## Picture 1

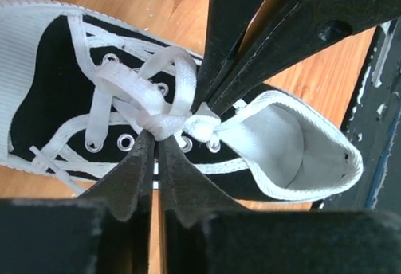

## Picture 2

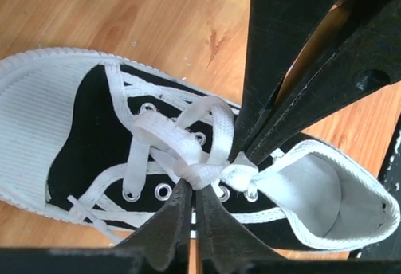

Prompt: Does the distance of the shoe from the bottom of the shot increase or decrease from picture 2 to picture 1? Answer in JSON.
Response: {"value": "increase"}

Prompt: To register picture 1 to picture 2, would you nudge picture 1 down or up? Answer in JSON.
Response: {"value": "down"}

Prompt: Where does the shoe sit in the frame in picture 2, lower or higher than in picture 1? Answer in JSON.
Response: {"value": "lower"}

